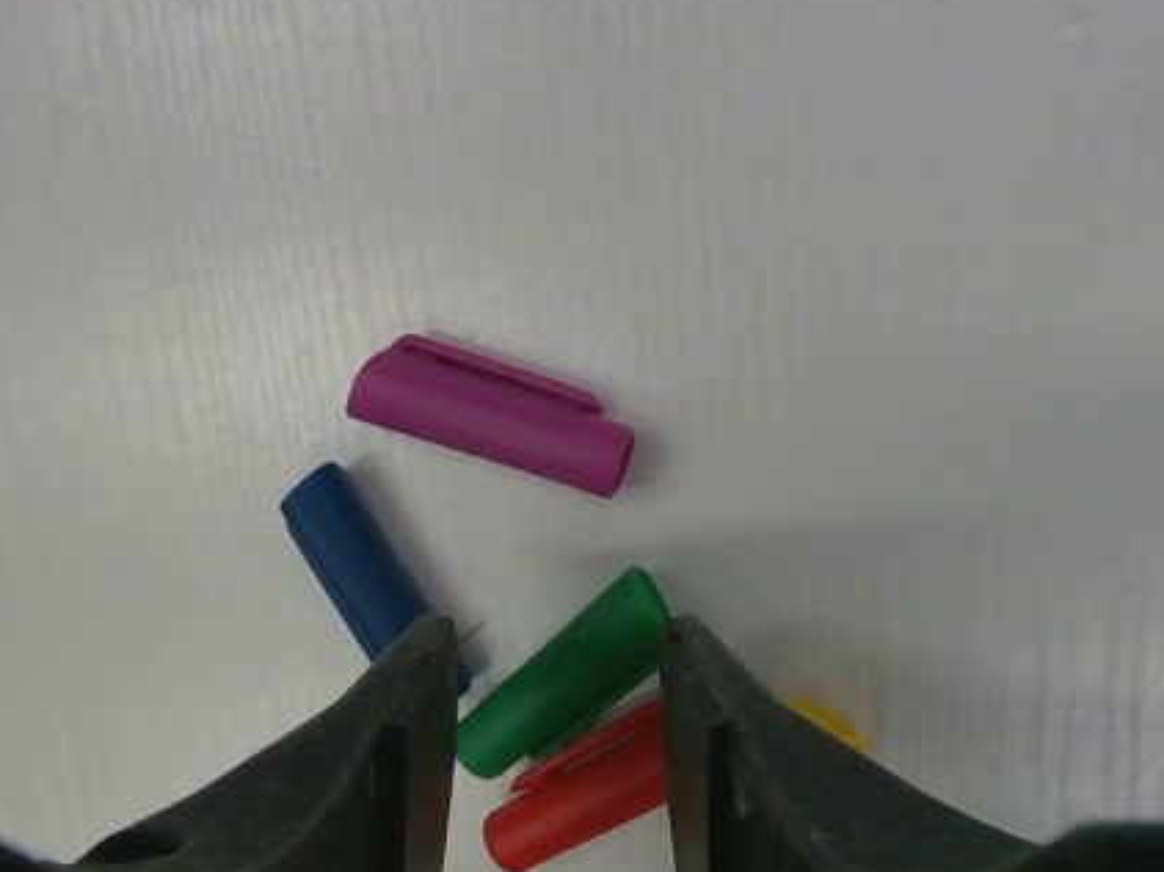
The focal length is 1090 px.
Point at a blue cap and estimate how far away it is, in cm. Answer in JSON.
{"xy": [335, 531], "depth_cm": 16.6}
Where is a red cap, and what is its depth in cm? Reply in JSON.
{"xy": [605, 779], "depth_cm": 16.5}
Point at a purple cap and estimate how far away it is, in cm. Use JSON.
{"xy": [426, 387], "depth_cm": 15.7}
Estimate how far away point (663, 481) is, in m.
0.16
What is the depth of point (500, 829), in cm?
17.2
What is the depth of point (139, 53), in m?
0.17
